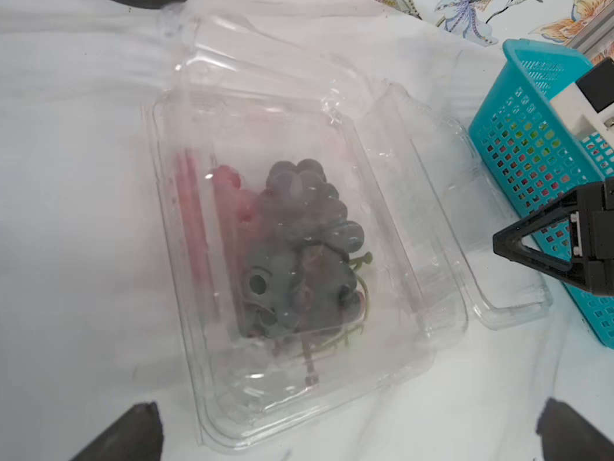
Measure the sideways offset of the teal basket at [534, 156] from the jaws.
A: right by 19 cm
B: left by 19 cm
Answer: A
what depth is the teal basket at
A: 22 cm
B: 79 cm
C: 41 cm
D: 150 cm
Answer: C
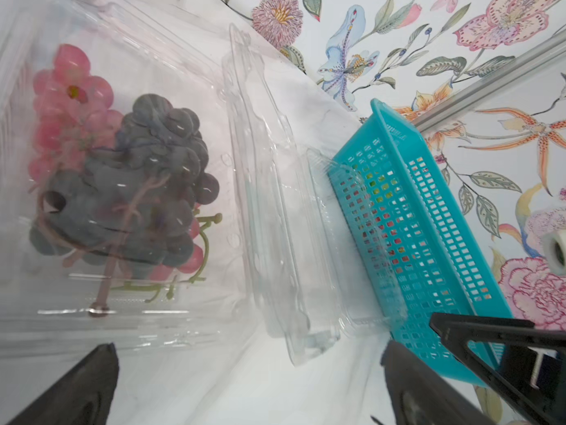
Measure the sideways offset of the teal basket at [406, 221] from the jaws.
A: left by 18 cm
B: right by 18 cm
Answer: B
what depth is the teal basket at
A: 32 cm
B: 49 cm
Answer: A
